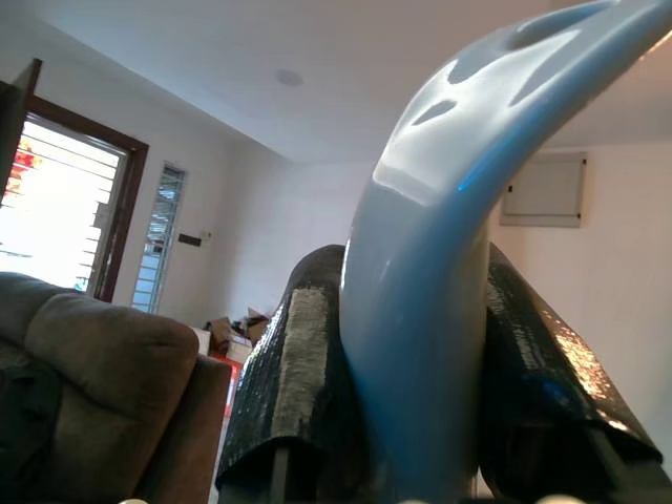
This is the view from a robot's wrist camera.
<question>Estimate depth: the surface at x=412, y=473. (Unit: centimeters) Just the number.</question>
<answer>6.1</answer>
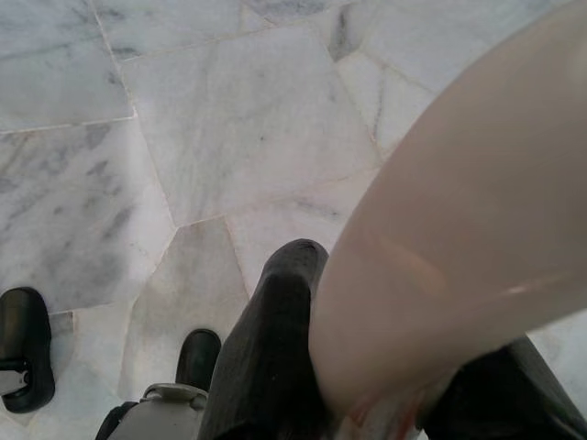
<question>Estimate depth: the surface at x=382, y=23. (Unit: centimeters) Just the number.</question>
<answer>74.2</answer>
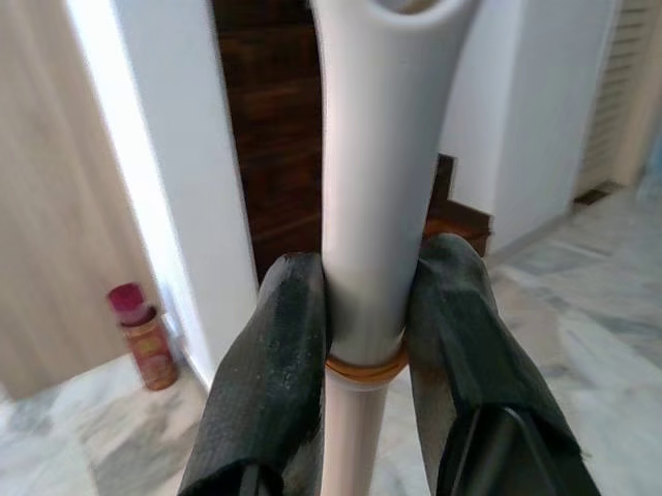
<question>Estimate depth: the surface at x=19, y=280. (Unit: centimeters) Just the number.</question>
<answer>100.2</answer>
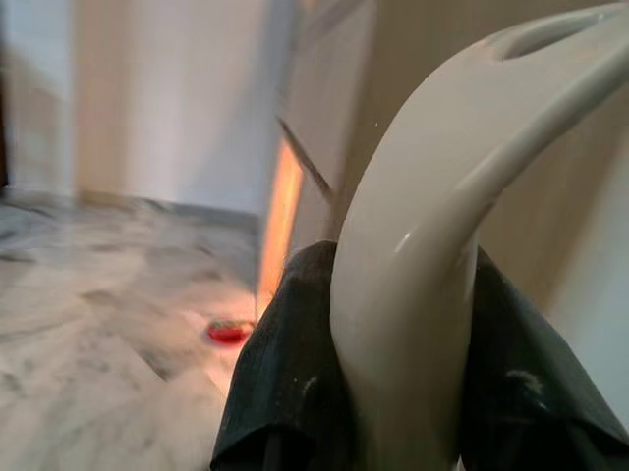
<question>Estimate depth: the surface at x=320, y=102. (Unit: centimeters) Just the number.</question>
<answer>88.0</answer>
